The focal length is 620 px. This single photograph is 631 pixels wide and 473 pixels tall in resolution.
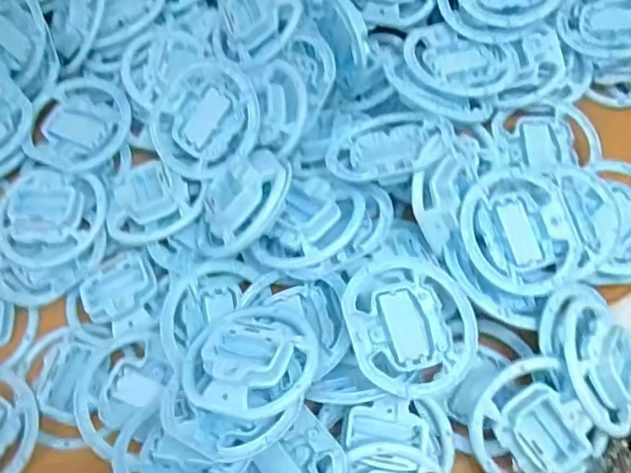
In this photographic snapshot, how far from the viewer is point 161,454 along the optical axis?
0.458 m

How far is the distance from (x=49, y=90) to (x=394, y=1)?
35.9cm

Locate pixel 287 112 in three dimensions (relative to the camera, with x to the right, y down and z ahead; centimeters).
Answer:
(-2.6, -11.1, 55.9)

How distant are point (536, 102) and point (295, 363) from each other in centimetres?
36.6

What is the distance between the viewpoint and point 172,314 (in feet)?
1.617

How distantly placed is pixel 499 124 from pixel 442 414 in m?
0.286

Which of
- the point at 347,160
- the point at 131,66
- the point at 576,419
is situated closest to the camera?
the point at 576,419

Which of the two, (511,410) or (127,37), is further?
(127,37)

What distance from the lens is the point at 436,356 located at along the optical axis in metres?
0.472

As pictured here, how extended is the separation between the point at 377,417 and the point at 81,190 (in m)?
0.335

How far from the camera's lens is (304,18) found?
0.581 metres

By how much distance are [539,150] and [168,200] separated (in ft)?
1.171

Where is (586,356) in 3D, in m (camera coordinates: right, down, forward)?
(0.203, 0.090, 0.482)

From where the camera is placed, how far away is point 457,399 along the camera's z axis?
1.664ft

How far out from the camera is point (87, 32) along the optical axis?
0.613m

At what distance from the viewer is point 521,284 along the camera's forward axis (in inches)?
20.13

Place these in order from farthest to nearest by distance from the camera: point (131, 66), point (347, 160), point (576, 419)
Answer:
point (131, 66)
point (347, 160)
point (576, 419)

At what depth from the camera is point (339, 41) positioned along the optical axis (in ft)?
1.940

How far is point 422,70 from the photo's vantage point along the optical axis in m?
0.596

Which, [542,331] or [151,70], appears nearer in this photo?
[542,331]

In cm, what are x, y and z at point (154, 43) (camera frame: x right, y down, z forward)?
(-15.6, -18.7, 60.0)

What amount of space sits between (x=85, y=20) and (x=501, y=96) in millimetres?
424

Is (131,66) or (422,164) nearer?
(422,164)
